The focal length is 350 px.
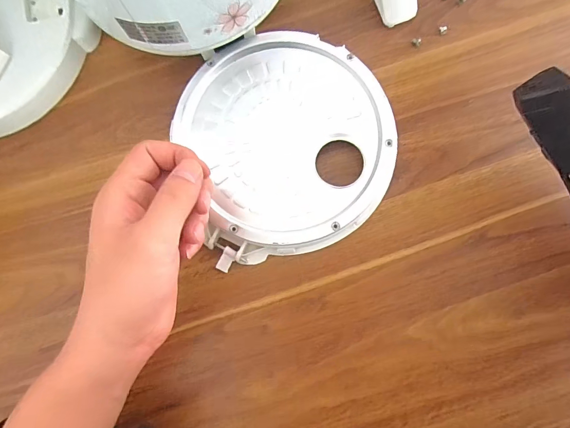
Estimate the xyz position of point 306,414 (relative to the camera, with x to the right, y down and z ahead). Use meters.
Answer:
(0.018, 0.165, 0.291)

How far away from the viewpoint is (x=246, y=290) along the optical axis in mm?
306

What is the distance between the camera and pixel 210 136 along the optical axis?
1.029 ft

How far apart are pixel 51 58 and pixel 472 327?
0.435 meters

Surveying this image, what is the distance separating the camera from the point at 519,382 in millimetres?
283

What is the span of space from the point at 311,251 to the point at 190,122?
15.5 cm

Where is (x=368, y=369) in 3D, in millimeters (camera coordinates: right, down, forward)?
(69, 128, 292)

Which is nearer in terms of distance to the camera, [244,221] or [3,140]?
[244,221]

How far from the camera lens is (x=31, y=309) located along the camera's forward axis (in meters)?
0.323

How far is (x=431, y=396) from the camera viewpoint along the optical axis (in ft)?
0.939

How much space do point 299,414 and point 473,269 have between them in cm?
18.9

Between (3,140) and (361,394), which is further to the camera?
(3,140)

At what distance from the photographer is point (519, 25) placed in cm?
32.9

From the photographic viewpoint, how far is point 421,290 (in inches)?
11.68

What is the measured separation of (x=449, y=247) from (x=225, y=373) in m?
0.217

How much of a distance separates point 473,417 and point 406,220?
16.6cm

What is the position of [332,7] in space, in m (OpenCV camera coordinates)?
(0.046, -0.197, 0.338)

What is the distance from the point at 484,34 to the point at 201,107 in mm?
273

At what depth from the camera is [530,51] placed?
32.2 centimetres

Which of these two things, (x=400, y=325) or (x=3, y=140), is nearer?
(x=400, y=325)

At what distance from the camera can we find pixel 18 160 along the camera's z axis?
32.9 centimetres
